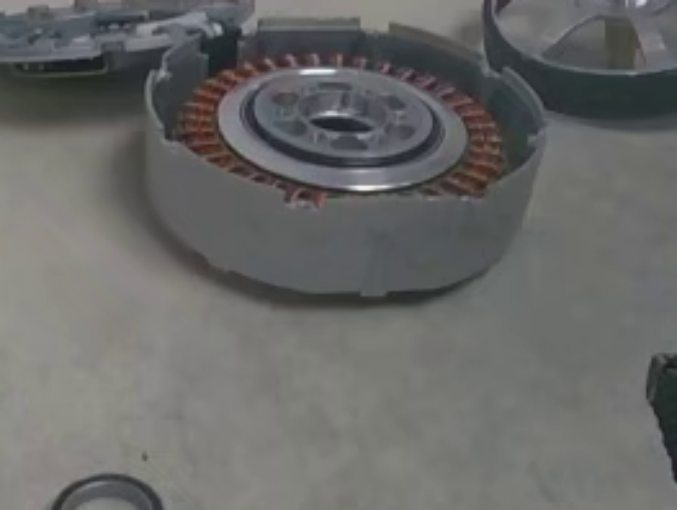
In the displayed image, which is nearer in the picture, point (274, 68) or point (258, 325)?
point (258, 325)

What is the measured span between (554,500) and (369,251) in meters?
0.054

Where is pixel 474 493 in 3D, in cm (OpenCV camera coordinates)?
(2.1, 3.7, 15.9)

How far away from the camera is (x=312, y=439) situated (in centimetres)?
16.4

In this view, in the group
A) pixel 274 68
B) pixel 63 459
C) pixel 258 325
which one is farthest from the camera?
pixel 274 68

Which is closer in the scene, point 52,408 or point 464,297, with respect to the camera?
point 52,408

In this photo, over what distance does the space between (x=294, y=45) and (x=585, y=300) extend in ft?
0.289

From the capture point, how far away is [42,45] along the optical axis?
0.761 feet

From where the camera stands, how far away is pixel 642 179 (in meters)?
0.240

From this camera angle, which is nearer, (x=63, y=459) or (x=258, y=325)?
(x=63, y=459)

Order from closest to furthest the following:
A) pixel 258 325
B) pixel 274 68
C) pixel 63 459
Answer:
pixel 63 459 < pixel 258 325 < pixel 274 68

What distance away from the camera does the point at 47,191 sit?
0.208 meters

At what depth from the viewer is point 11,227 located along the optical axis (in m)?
0.197

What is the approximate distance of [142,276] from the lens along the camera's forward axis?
190 mm

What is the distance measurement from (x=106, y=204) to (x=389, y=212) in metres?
0.062

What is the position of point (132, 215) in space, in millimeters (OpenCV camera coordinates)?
(-42, -8, 206)

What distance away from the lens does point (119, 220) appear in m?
0.203

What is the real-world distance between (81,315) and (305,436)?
4.7 cm

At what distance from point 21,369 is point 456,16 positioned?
0.180m

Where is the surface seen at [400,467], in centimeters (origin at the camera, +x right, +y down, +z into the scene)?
(0.9, 3.4, 16.1)

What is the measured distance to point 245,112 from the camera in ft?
0.693

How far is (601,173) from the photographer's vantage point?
239mm

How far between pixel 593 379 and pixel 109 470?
8.6cm
